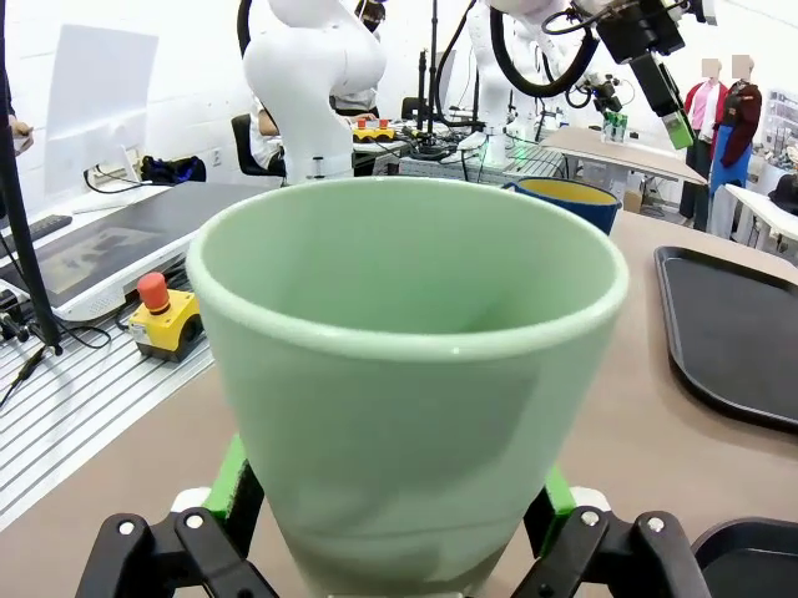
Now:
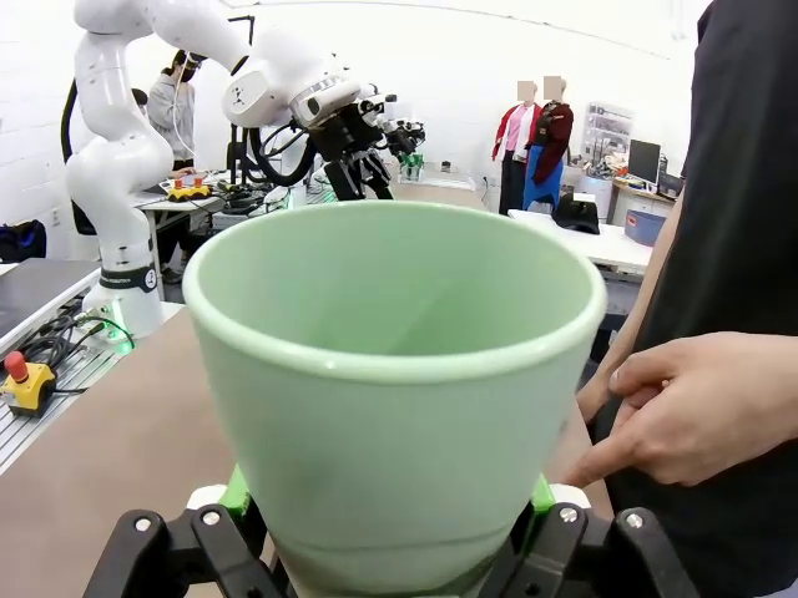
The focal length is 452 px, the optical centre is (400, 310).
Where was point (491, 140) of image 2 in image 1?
hidden
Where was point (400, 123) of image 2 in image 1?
[609, 77]
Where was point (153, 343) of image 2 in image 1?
hidden
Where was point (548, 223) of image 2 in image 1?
[766, 204]
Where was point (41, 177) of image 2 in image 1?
[203, 116]
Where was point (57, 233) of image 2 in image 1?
[218, 172]
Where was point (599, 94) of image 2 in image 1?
[780, 80]
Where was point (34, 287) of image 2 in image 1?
[189, 208]
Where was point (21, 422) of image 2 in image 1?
[151, 366]
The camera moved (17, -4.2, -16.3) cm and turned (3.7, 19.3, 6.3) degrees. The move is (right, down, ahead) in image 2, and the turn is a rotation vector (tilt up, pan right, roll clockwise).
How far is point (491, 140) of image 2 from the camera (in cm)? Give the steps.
Same point in image 1: hidden, so can't triangulate
Estimated depth: about 430.8 cm
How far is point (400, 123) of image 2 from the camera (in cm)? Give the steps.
Same point in image 1: (609, 77)
Lens distortion: too large to triangulate
Estimated depth: about 181.7 cm
